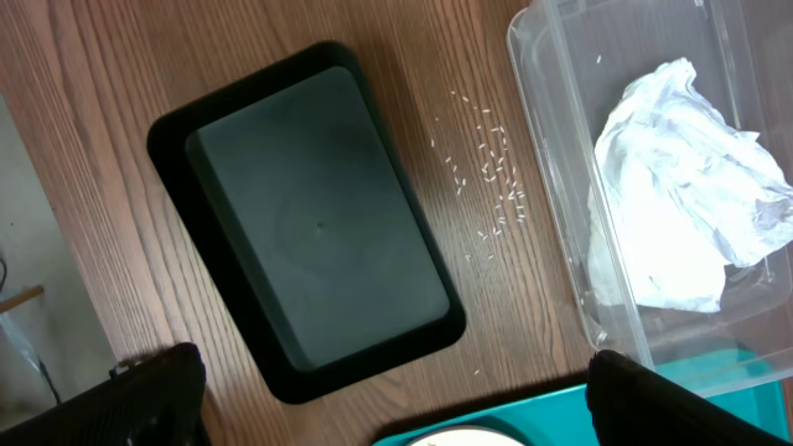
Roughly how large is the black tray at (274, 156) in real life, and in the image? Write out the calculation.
Physical size ~ 28.5 cm
Edge pixels: (241, 81), (372, 374)
Size in the image = sqrt((372 - 241)**2 + (374 - 81)**2) = 321 px
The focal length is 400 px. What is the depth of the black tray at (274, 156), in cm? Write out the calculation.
Depth = focal length * physical size / size in the image = 400 * 28.5 / 321 = 35.5 cm
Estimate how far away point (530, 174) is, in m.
0.363
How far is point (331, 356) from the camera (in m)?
0.393
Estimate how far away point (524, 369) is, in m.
0.393
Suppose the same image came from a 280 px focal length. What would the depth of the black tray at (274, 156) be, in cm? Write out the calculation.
Depth = focal length * physical size / size in the image = 280 * 28.5 / 321 = 24.9 cm
